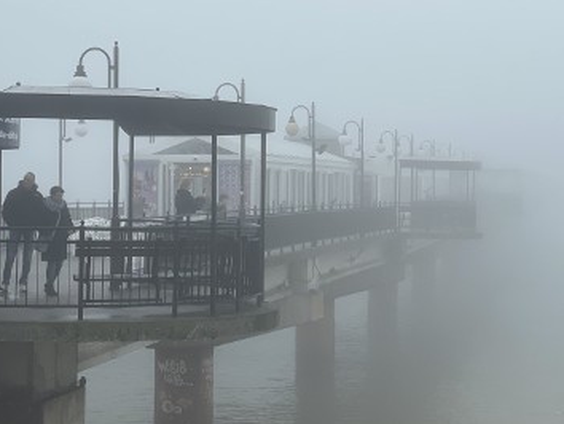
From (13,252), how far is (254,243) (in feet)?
8.68

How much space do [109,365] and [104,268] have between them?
2590cm

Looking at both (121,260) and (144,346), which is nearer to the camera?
(121,260)

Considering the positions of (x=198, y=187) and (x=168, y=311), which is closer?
(x=168, y=311)

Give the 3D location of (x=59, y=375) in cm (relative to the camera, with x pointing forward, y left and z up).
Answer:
(1400, 247, -182)

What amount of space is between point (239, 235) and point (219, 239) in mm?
332

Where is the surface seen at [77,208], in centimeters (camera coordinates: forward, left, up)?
(3070, 500, 10)

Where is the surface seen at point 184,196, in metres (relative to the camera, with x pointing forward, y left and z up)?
(18.38, 1.44, 0.22)

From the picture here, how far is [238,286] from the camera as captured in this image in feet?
44.6

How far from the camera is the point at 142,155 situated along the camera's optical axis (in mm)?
32282

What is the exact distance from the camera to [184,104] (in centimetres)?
1295

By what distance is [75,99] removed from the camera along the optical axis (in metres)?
12.6

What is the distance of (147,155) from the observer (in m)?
32.2

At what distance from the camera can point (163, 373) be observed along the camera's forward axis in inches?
956

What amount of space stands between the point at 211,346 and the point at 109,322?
12.4 metres

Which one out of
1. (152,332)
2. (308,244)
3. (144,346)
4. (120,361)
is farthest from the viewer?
(120,361)

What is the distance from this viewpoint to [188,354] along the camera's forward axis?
79.3 feet

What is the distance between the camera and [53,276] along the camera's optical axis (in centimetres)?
1349

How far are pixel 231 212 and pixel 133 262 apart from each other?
15.6 metres

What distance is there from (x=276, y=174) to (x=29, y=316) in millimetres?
24539

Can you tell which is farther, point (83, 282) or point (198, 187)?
point (198, 187)

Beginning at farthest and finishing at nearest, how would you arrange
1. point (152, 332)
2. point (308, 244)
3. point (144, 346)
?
point (308, 244)
point (144, 346)
point (152, 332)

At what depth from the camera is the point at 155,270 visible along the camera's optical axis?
42.7 ft
